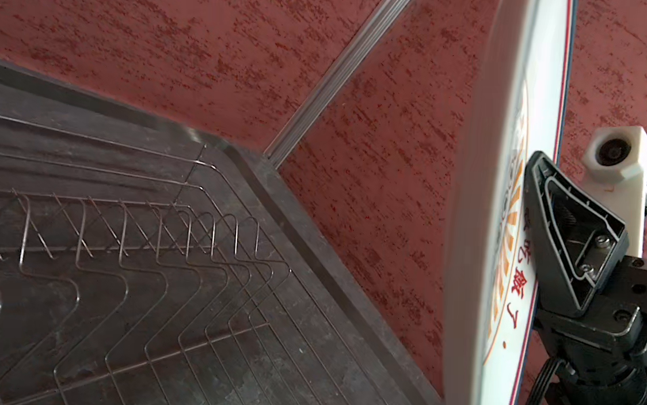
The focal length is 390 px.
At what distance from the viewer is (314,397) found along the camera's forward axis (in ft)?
1.418

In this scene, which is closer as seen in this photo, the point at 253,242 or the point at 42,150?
the point at 42,150

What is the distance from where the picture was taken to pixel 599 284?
19.1 centimetres

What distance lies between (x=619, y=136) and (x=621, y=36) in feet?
1.773

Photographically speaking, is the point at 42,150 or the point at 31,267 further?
the point at 42,150

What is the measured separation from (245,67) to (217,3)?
12.9cm

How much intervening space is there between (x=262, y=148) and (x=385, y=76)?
1.072 ft

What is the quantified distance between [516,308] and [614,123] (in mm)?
624

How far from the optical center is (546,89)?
0.539 ft

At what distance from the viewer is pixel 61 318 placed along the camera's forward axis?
317 millimetres

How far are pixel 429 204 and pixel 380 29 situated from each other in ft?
1.238

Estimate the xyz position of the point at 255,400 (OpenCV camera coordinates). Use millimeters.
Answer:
(-63, 178, 377)

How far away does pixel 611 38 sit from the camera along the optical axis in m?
0.630

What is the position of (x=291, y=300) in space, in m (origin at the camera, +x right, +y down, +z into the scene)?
(-0.041, 0.129, 0.548)

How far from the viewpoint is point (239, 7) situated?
0.661 meters

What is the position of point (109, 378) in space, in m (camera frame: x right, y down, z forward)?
(-0.157, 0.123, 0.304)

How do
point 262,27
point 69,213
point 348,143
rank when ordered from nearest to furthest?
point 69,213 → point 262,27 → point 348,143

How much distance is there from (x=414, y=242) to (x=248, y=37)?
470 millimetres

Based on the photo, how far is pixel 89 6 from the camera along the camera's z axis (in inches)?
21.45

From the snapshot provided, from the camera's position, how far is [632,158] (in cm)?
22.9

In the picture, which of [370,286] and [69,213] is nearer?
[69,213]

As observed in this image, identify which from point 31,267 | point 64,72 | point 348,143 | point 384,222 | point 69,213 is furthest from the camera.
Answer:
point 348,143

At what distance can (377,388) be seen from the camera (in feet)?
1.719
